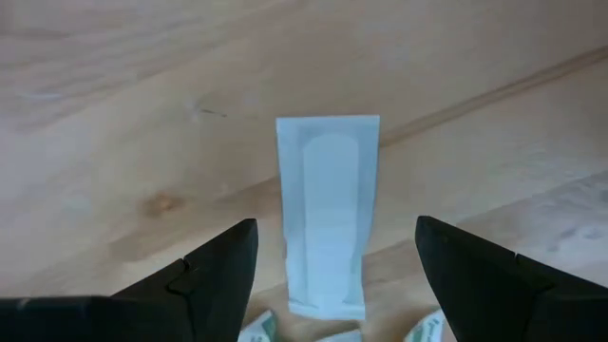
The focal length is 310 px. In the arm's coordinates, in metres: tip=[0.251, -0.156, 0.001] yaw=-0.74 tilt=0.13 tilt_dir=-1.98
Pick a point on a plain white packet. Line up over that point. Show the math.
Plain white packet: at (328, 143)
Where the gripper would land: (332, 216)
Gap right in the image: about -0.003 m
Gap up in the image: about 0.028 m
Image right, in the arm's axes = (cos(yaw), sin(yaw)) = (cos(-0.74), sin(-0.74)) = (0.738, -0.674)
Image up, in the arm's axes = (-sin(yaw), cos(yaw)) = (0.674, 0.738)
Move = gap right * image right + gap up * image up = -0.003 * (0.738, -0.674) + 0.028 * (0.674, 0.738) = (0.017, 0.023) m
Goal = tip + move = (0.251, -0.156) + (0.017, 0.023) = (0.268, -0.133) m
Length of the move = sqrt(0.017^2 + 0.023^2) = 0.029 m
Lined up before the move (within 0.02 m)? 0.029 >= 0.02, so no
